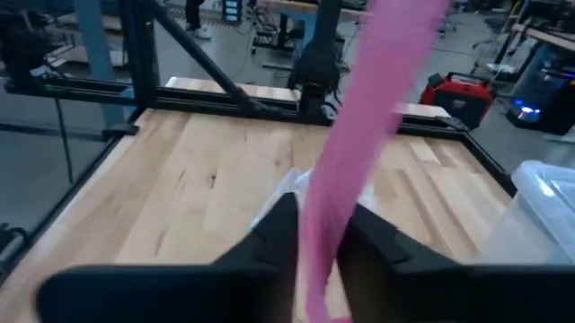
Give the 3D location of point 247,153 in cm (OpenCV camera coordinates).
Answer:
(-7.2, -1.2, 53.9)

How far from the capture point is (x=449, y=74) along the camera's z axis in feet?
7.89

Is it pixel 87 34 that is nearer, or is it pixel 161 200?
pixel 161 200

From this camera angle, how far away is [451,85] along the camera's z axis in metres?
2.31

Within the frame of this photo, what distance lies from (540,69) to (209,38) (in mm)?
3549

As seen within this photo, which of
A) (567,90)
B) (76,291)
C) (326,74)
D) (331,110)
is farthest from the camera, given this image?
(567,90)

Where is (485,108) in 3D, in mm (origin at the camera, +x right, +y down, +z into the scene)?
(1635, -429, 2371)

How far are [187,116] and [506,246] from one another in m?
0.58

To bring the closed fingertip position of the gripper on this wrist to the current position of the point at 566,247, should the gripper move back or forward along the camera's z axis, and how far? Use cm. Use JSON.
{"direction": "forward", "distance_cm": 13.8}

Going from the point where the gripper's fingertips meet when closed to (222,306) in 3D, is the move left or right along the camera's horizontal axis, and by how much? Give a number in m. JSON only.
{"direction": "left", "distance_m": 0.018}

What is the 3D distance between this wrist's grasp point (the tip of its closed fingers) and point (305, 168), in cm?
41.7

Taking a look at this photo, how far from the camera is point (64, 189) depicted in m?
0.41

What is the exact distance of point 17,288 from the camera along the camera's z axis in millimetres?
295

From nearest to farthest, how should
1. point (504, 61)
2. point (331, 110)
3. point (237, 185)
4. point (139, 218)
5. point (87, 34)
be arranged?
point (139, 218), point (237, 185), point (331, 110), point (87, 34), point (504, 61)

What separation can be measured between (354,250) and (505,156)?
2745 millimetres

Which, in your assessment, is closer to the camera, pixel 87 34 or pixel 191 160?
pixel 191 160

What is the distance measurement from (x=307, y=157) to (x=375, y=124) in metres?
0.48

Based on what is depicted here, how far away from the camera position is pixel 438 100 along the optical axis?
2.39m

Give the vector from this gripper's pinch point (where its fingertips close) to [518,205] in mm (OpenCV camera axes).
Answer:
(249, 33, 213)

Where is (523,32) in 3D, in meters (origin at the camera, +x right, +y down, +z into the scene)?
(2.370, -1.278, 2.884)

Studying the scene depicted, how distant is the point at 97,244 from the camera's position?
0.35 meters

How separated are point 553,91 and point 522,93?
0.35 meters

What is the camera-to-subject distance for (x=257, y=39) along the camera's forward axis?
3.45 metres

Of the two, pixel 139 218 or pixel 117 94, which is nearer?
pixel 139 218

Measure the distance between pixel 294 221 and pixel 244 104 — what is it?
57.7cm

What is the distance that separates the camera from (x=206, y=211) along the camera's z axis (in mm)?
413

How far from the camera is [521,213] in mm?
317
